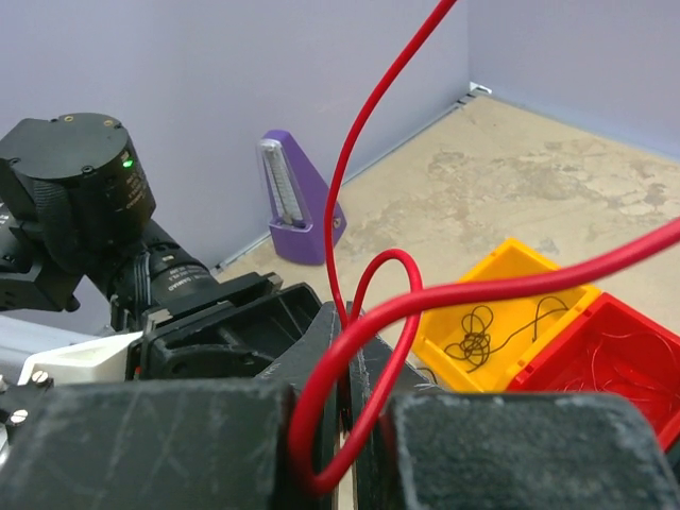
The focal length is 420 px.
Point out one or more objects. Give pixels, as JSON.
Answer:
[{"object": "red wire", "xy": [367, 276]}, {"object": "small black wire curl", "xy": [475, 338]}]

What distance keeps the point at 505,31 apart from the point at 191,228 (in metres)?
0.679

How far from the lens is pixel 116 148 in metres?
0.213

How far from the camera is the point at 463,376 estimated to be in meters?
0.450

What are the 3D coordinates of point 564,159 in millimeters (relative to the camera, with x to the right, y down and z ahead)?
(356, -167, 683)

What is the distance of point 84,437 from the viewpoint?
0.031 meters

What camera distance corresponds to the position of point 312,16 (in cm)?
64.5

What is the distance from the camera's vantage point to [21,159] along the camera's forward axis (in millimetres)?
201

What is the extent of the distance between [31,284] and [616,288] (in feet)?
1.938

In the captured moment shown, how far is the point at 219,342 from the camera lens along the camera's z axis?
211 millimetres

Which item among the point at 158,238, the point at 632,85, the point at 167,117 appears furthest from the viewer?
the point at 632,85

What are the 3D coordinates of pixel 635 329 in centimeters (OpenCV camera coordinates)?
(28.7, 6.8, 41.3)

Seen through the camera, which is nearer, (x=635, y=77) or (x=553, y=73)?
(x=635, y=77)

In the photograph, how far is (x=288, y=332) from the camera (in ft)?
0.787

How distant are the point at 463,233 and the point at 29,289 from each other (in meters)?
0.538

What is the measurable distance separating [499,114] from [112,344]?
0.799m

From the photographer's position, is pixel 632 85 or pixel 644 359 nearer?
pixel 644 359

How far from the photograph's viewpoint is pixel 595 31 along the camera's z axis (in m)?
0.644
